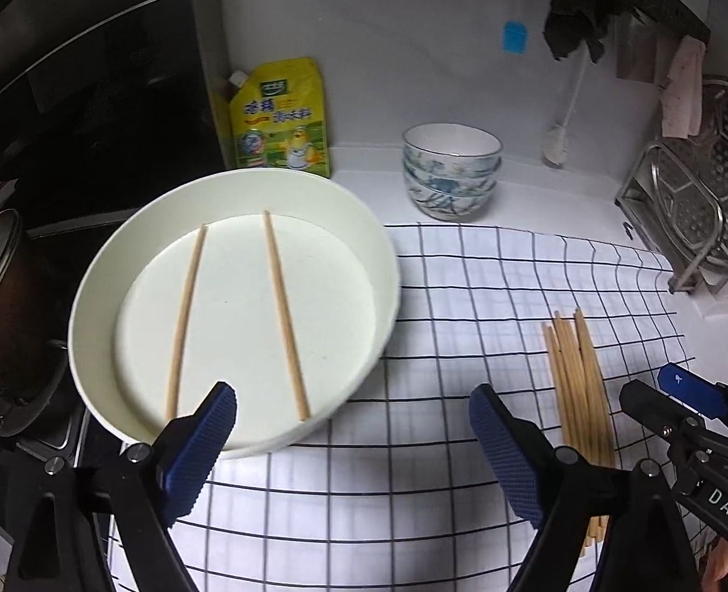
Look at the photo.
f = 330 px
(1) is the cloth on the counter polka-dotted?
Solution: No, it's a grid check.
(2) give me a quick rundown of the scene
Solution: A kitchen counter with a black-and-white checked cloth, a big pale round basin on the left with chopsticks in it, and a bundle of chopsticks lying on the cloth at right. A stack of patterned bowls and a yellow pouch sit at the back near the wall. Dark gripper parts with blue ridged pads show along the bottom.
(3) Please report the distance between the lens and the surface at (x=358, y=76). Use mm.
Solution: It's 356 millimeters away.
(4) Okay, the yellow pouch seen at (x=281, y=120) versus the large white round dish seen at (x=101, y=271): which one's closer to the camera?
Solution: Going with the large white round dish.
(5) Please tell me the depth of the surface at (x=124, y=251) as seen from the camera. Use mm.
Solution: Estimated at 275 millimeters.
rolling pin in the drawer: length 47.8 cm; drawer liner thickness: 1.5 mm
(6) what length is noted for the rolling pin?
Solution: The rolling pin is noted as 47.8 cm long.
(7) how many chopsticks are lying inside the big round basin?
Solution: There are two chopsticks in the basin.
